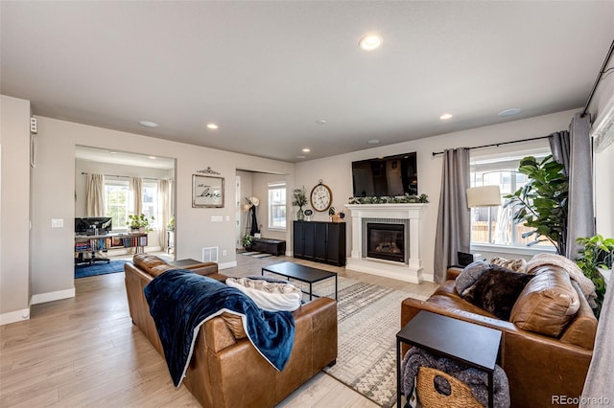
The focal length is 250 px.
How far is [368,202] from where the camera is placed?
530 centimetres

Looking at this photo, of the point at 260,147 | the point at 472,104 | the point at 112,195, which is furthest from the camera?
the point at 112,195

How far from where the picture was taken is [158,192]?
8.08m

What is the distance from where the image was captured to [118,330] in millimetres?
2756

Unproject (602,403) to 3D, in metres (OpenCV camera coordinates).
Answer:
(1.21, 0.82, 1.03)

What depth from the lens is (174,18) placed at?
1.69 m

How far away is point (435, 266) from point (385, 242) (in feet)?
3.46

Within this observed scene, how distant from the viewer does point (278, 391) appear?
5.39ft

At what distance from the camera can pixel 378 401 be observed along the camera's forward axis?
175 centimetres

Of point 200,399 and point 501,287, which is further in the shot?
point 501,287

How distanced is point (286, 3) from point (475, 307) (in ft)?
9.42

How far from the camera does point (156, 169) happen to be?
811 centimetres

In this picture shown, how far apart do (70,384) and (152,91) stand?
2.73 meters

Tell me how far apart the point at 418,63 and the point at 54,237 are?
5.19 m

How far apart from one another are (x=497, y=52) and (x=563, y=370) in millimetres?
2265

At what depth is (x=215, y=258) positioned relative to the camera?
545 cm

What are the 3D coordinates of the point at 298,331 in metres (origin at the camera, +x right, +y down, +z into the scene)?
(-0.06, 0.88, 1.73)

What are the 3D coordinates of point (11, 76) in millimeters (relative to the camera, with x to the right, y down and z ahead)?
(-2860, -1238, 2438)

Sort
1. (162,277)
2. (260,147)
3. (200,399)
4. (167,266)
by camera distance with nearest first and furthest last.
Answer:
1. (200,399)
2. (162,277)
3. (167,266)
4. (260,147)

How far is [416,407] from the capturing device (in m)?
1.62

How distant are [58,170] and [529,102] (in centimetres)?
642

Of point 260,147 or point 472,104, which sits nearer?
point 472,104

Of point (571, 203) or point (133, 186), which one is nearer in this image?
point (571, 203)
